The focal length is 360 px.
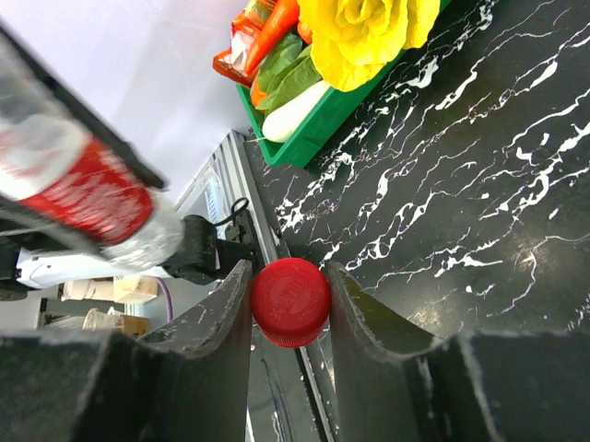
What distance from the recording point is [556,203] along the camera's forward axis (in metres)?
0.300

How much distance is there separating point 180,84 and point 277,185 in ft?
0.880

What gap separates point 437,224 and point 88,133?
1.049ft

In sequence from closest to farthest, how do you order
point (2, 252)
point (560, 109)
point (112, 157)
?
point (112, 157), point (560, 109), point (2, 252)

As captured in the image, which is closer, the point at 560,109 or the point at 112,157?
the point at 112,157

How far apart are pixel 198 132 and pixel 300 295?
0.692 m

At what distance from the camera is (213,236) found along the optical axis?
0.519 meters

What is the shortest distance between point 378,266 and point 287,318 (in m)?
0.315

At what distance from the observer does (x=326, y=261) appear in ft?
1.561

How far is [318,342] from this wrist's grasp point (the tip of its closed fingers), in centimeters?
7.8

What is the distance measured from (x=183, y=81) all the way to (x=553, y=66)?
22.06 inches

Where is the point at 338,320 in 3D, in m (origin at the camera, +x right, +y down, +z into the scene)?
(0.010, 0.023, 0.086)

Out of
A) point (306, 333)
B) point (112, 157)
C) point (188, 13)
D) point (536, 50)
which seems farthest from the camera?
point (188, 13)

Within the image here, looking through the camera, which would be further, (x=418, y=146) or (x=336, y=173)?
(x=336, y=173)

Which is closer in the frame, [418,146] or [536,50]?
[536,50]

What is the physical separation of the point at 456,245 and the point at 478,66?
0.194 meters

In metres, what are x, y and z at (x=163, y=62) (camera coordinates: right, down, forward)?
(-0.231, -0.279, 0.614)

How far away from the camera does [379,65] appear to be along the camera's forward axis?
384 millimetres

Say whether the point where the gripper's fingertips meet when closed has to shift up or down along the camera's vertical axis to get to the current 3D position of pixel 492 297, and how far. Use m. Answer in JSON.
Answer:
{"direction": "down", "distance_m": 0.046}

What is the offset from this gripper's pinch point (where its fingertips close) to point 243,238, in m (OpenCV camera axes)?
(-0.091, 0.003, 0.466)

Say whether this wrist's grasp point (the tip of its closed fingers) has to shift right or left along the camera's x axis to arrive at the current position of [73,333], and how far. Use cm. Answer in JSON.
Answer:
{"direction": "left", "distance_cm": 2.1}

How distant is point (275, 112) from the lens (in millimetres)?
514

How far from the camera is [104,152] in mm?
180

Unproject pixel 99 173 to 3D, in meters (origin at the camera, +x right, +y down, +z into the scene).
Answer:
(-0.097, -0.025, 0.174)

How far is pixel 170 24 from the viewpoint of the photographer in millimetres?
570

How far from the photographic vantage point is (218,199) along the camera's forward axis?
727 mm

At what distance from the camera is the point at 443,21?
42.5 centimetres
